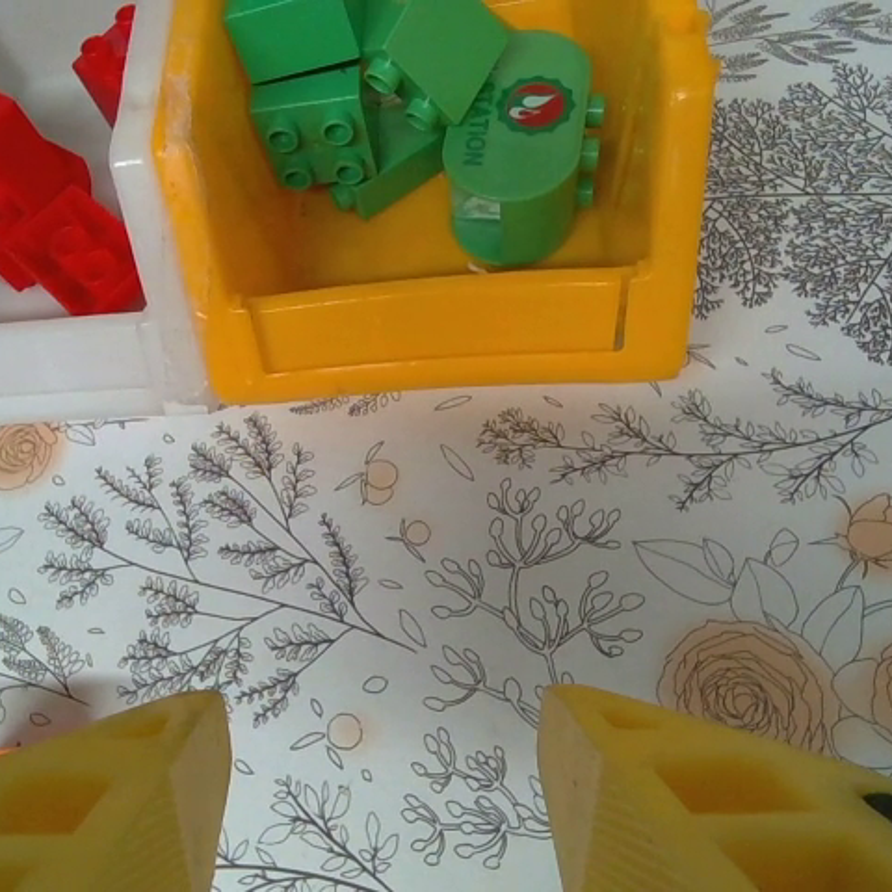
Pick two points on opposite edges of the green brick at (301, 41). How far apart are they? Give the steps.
Actual size ≈ 3.3 cm
Edges: (233, 41), (359, 41)
Size in the image = 359 − 233 = 126 px
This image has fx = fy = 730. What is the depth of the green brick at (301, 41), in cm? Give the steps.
Depth = focal length × actual size ÷ size in the image = 730 × 3.3 ÷ 126 = 19.1 cm
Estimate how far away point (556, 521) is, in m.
0.195
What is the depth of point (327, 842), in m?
0.176
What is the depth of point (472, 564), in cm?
19.5
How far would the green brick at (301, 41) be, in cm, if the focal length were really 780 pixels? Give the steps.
Depth = focal length × actual size ÷ size in the image = 780 × 3.3 ÷ 126 = 20.4 cm
